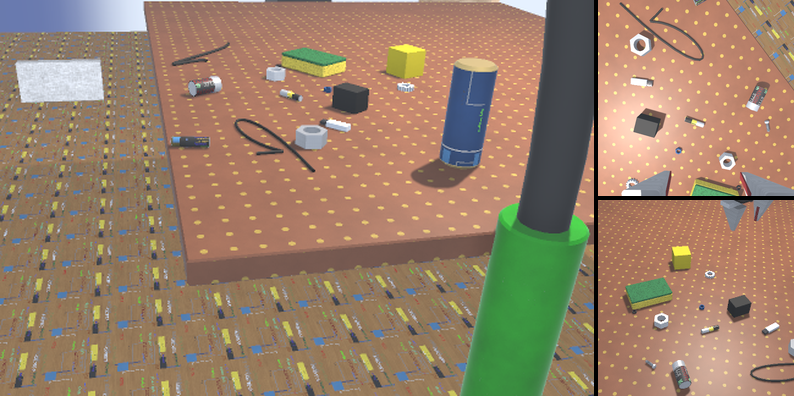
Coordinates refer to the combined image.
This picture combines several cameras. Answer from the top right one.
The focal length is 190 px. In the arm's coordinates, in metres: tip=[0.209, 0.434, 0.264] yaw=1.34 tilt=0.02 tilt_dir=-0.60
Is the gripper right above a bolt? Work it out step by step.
Bolt: pixel (767, 125)
Going straight down, the gripper lands at: (697, 99)
Gap right in the image ≈ 0.156 m
Gap up in the image ≈ -0.056 m
Image right, in the arm's axes = (cos(yaw), sin(yaw)) = (cos(1.34), sin(1.34)) = (0.229, 0.973)
Image up, in the arm's axes = (-sin(yaw), cos(yaw)) = (-0.973, 0.229)
Move = gap right × image right + gap up × image up = 0.156 × (0.229, 0.973) + (-0.056) × (-0.973, 0.229) = (0.090, 0.139) m
New position = tip + move = (0.209, 0.434) + (0.090, 0.139) = (0.299, 0.573) m
Length of the move = √(0.090² + 0.139²) = 0.166 m
Lined up (within 0.02 m)? 0.166 ≥ 0.02, so no
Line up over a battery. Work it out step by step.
Battery: pixel (694, 122)
Going straight down, the gripper lands at: (697, 99)
Gap right in the image ≈ -0.007 m
Gap up in the image ≈ -0.050 m
Image right, in the arm's axes = (cos(yaw), sin(yaw)) = (cos(1.34), sin(1.34)) = (0.229, 0.973)
Image up, in the arm's axes = (-sin(yaw), cos(yaw)) = (-0.973, 0.229)
Move = gap right × image right + gap up × image up = -0.007 × (0.229, 0.973) + (-0.050) × (-0.973, 0.229) = (0.047, -0.018) m
New position = tip + move = (0.209, 0.434) + (0.047, -0.018) = (0.256, 0.416) m
Length of the move = √(0.047² + (-0.018)²) = 0.050 m
Lined up before the move (within 0.02 m)? 0.050 ≥ 0.02, so no
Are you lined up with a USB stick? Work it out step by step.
USB stick: pixel (641, 82)
Going straight down, the gripper lands at: (697, 99)
Gap right in the image ≈ -0.122 m
Gap up in the image ≈ 0.038 m
Image right, in the arm's axes = (cos(yaw), sin(yaw)) = (cos(1.34), sin(1.34)) = (0.229, 0.973)
Image up, in the arm's axes = (-sin(yaw), cos(yaw)) = (-0.973, 0.229)
Move = gap right × image right + gap up × image up = -0.122 × (0.229, 0.973) + 0.038 × (-0.973, 0.229) = (-0.065, -0.110) m
New position = tip + move = (0.209, 0.434) + (-0.065, -0.110) = (0.144, 0.324) m
Length of the move = √((-0.065)² + (-0.110)²) = 0.128 m
Lined up (within 0.02 m)? 0.128 ≥ 0.02, so no
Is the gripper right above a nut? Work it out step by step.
Nut: pixel (678, 152)
Going straight down, the gripper lands at: (697, 99)
Gap right in the image ≈ -0.043 m
Gap up in the image ≈ -0.126 m
Image right, in the arm's axes = (cos(yaw), sin(yaw)) = (cos(1.34), sin(1.34)) = (0.229, 0.973)
Image up, in the arm's axes = (-sin(yaw), cos(yaw)) = (-0.973, 0.229)
Move = gap right × image right + gap up × image up = -0.043 × (0.229, 0.973) + (-0.126) × (-0.973, 0.229) = (0.113, -0.071) m
New position = tip + move = (0.209, 0.434) + (0.113, -0.071) = (0.322, 0.363) m
Length of the move = √(0.113² + (-0.071)²) = 0.133 m
Lined up (within 0.02 m)? 0.133 ≥ 0.02, so no
